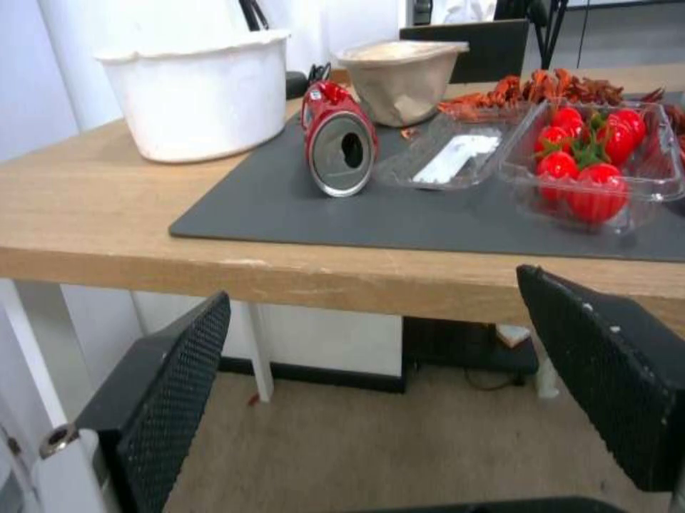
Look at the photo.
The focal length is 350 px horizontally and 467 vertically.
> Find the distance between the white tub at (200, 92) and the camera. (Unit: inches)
14.2
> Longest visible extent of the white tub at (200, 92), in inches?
7.4
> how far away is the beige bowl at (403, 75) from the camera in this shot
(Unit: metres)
0.395
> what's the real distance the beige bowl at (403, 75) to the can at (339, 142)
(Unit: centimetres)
16.2
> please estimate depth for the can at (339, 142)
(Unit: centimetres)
27.9
